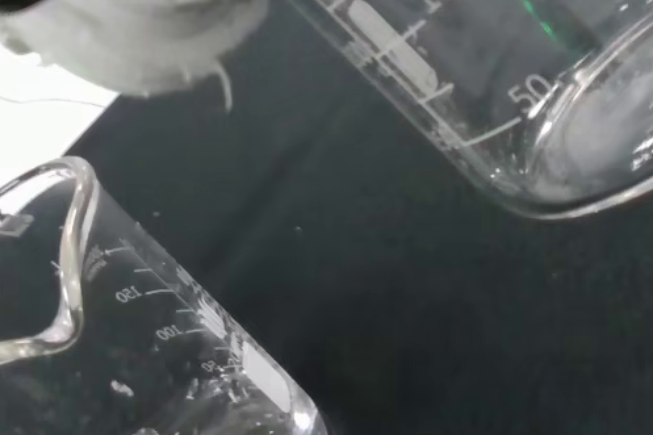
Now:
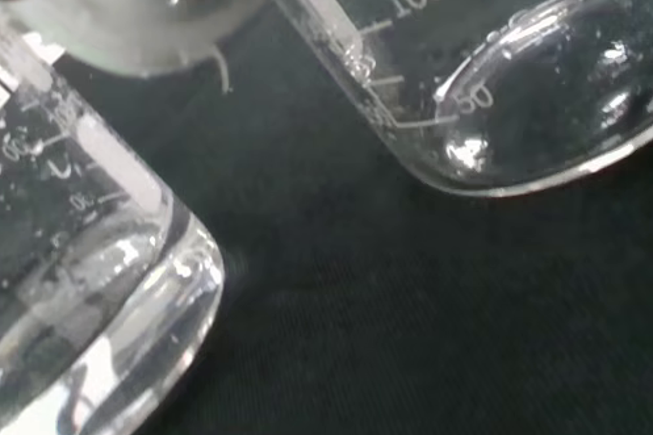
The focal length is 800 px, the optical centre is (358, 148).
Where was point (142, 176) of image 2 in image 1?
[276, 378]
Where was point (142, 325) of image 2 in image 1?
out of view
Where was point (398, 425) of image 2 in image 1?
out of view
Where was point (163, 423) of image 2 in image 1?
out of view
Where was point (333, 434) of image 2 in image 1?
out of view
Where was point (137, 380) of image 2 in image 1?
out of view
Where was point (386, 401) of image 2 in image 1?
out of view
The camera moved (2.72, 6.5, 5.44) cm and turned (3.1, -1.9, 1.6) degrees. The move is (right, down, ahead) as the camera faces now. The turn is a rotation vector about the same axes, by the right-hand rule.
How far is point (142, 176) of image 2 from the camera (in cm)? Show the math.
Same point in image 1: (276, 378)
Lens distortion: small
With the camera's turn undone = (276, 378) rotated by (-3.1, 1.9, -1.6) degrees = (309, 427)
Disparity in y = 427 − 176 = 251 px
Pixels from centre = 427 − 148 = 279 px
Depth = (focal length × move down − pixels from centre × move ahead) / disparity = (800 × 6.5 − 279 × 5.44) / 251 = (5200 − 1517.76) / 251 = 3682.24 / 251 = 14.7 cm
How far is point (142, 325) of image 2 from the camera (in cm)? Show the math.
Same point in image 1: out of view, so can't triangulate
Depth by eye ≈ 13.8 cm
